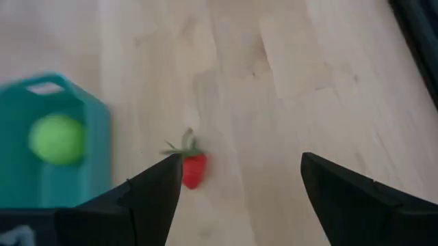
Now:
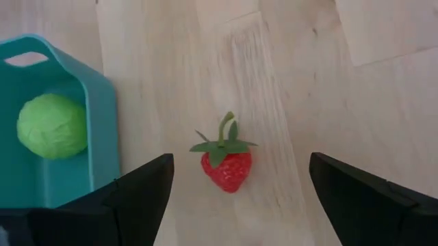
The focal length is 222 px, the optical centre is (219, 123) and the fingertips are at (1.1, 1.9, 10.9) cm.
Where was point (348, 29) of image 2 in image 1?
[275, 73]
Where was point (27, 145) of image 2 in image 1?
[36, 152]
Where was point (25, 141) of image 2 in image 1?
[35, 149]
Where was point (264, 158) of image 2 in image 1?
[217, 164]
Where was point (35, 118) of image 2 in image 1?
[47, 132]
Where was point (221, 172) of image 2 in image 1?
[184, 172]
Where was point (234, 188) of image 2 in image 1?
[194, 186]
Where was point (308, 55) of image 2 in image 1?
[249, 91]
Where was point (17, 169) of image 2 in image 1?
[23, 173]
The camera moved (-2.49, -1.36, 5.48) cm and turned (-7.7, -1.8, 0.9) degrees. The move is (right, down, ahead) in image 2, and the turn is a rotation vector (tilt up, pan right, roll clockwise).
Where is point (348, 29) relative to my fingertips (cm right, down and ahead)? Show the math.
Same point in image 1: (275, 73)
Lens distortion: small
With the camera's turn undone = (275, 73) rotated by (7.7, 1.8, -0.9) degrees = (284, 39)
Parallax in x = 284 - 348 = -64 px
Pixels from centre = 284 - 219 = 65 px
Depth = (focal length * move right - pixels from centre * move ahead) / parallax = (222 * (-2.49) - 65 * 5.48) / (-64) = (-552.78 - 356.2) / (-64) = -908.98 / (-64) = 14.2 cm
Right of the camera = (x - centre x) * depth / focal length = (348 - 219) * 14.2 / 222 = 8.3 cm
Down from the camera = (y - centre y) * depth / focal length = (29 - 123) * 14.2 / 222 = -6.0 cm
Offset = (right, down, depth) - fingertips = (8.3, -6.0, 14.2) - (1.1, 1.9, 10.9) = (7.2, -7.9, 3.3) cm
Would the fingertips close on that exact spot? no
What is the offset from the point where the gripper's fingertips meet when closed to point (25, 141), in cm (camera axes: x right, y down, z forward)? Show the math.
Same point in image 1: (35, 149)
Lens distortion: small
With the camera's turn undone = (35, 149) rotated by (7.7, 1.8, -0.9) degrees = (48, 122)
Parallax in x = 48 - 25 = 23 px
Pixels from centre = 48 - 219 = -171 px
Depth = (focal length * move right - pixels from centre * move ahead) / parallax = (222 * (-2.49) - (-171) * 5.48) / 23 = (-552.78 - (-937.08)) / 23 = 384.3 / 23 = 16.7 cm
Right of the camera: about -14.8 cm
Down from the camera: about 1.4 cm
Offset = (right, down, depth) - fingertips = (-14.8, 1.4, 16.7) - (1.1, 1.9, 10.9) = (-15.9, -0.5, 5.8) cm
Would the fingertips close on that exact spot? no
